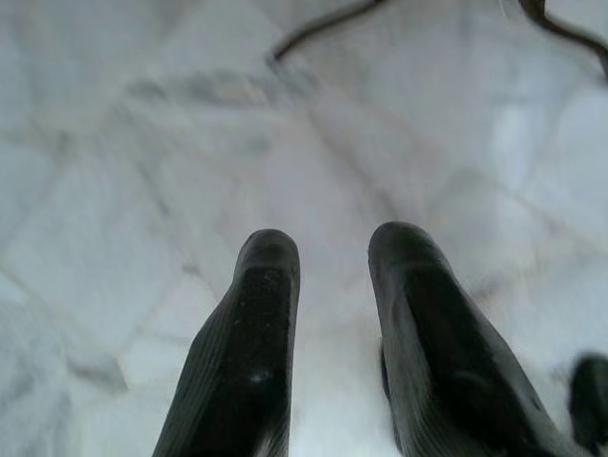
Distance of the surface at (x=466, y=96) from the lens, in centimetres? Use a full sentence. The surface at (x=466, y=96) is at a depth of 80.8 cm.
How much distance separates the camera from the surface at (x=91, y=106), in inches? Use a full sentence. The surface at (x=91, y=106) lies at roughly 33.2 in from the camera.
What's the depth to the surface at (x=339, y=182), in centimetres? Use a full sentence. In this image, the depth of the surface at (x=339, y=182) is roughly 71.9 cm.
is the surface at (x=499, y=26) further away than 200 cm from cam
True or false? false
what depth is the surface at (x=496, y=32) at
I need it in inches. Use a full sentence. From the lens, the surface at (x=496, y=32) is about 33.5 in away.
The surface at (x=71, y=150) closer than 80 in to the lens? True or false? true
